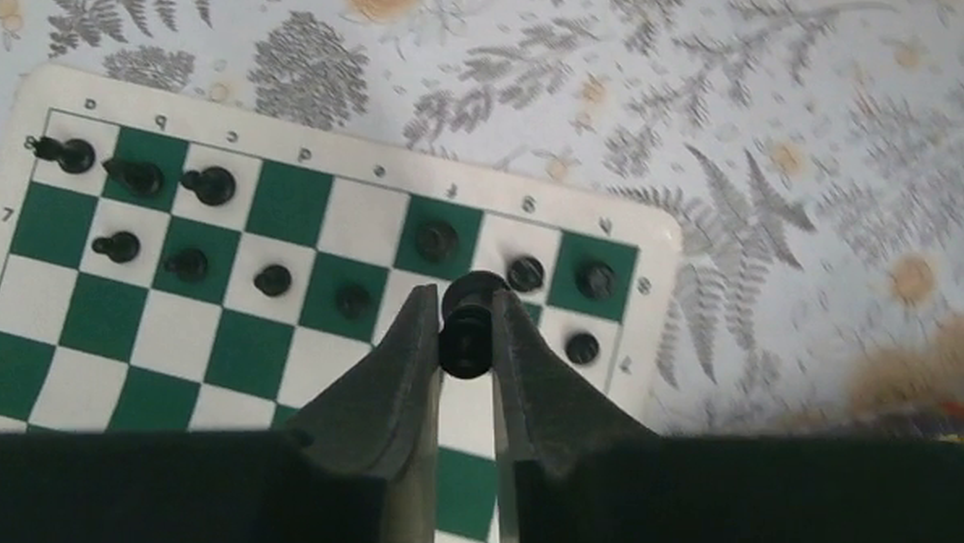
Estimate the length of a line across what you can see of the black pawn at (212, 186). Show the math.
Real span ≈ 2.7 cm
Edge pixels: (182, 186), (235, 186)
Span in the image = 235 − 182 = 53 px
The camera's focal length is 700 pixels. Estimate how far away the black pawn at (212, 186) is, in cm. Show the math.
Depth = focal length × real span / span in the image = 700 × 2.7 / 53 = 35.7 cm
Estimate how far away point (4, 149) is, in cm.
34.4
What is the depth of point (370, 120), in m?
0.341
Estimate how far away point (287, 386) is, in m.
0.329
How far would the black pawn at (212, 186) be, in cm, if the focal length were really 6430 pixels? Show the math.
Depth = focal length × real span / span in the image = 6430 × 2.7 / 53 = 327.6 cm
